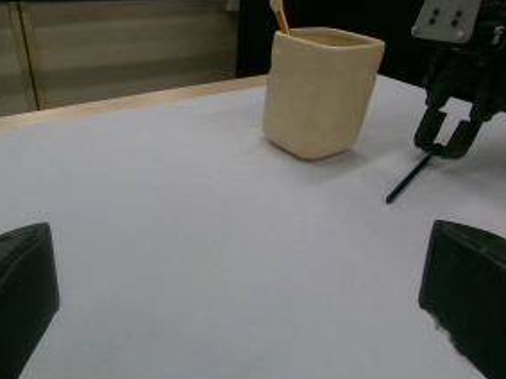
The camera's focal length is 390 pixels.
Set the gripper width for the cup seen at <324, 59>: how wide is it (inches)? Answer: Approximately 4 in.
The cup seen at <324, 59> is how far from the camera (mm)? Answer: Approximately 331 mm.
